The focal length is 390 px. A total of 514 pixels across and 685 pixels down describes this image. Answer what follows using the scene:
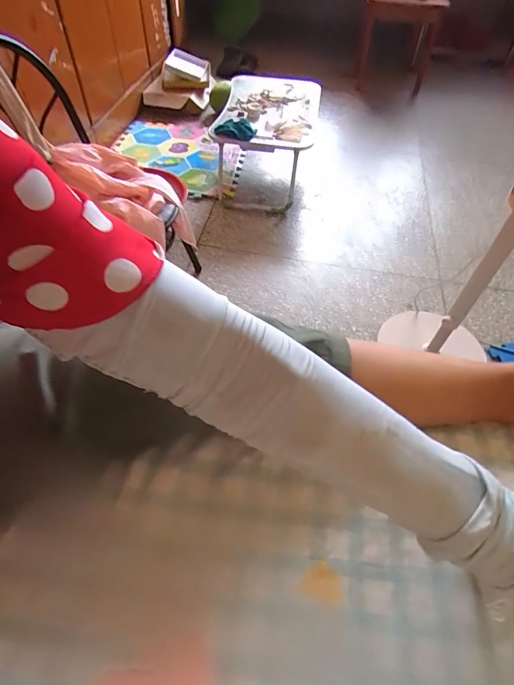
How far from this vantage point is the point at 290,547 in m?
0.385

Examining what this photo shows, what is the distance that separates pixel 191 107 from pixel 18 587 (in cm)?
203.7

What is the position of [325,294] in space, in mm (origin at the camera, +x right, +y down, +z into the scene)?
(223, -154, 1266)

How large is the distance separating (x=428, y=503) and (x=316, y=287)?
1045 mm

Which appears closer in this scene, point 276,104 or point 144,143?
point 276,104

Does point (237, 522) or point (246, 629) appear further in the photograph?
point (237, 522)

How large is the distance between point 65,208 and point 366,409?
218 mm

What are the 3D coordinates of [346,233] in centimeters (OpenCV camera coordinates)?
(32.8, -40.0, 143.3)

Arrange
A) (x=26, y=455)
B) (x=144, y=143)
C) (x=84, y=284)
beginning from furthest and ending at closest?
(x=144, y=143)
(x=26, y=455)
(x=84, y=284)

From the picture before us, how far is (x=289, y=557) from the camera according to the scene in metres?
0.380

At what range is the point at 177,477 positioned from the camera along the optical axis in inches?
16.33

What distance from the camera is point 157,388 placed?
10.27 inches

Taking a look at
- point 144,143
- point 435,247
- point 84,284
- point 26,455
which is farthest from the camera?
point 144,143

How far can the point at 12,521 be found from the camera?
38.2 centimetres

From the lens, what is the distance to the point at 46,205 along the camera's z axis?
181mm

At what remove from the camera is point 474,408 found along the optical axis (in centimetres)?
47.4

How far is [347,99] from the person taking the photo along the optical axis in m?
1.948

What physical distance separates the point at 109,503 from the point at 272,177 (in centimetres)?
153.8

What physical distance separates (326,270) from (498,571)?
1125 millimetres

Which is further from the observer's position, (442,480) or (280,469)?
(280,469)

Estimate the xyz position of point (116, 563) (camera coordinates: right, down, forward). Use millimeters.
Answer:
(-135, 212, 375)

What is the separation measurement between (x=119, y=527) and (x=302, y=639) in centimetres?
19.9

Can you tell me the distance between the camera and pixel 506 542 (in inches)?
10.45
